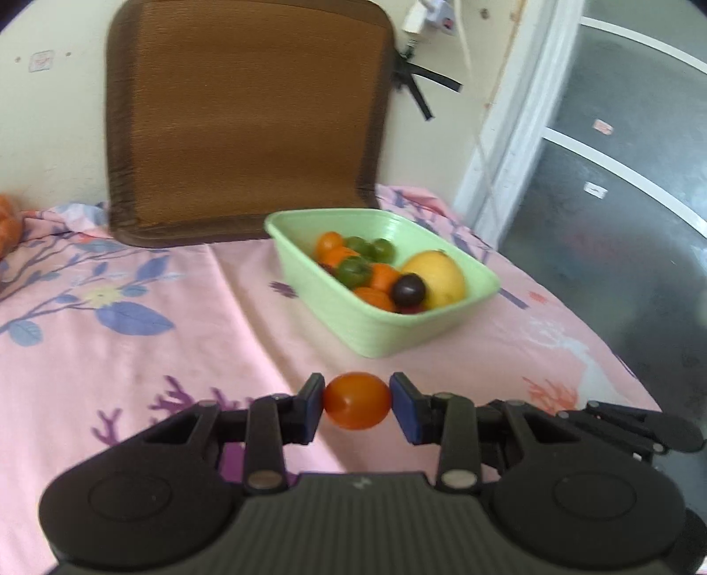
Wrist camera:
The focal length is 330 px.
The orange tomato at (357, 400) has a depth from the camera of 13.6 centimetres.
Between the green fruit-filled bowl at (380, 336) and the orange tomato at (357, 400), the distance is 8.3 centimetres.
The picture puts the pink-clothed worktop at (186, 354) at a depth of 19.2 centimetres.
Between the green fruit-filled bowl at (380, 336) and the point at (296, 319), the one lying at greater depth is the point at (296, 319).
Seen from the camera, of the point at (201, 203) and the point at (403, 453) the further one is the point at (201, 203).
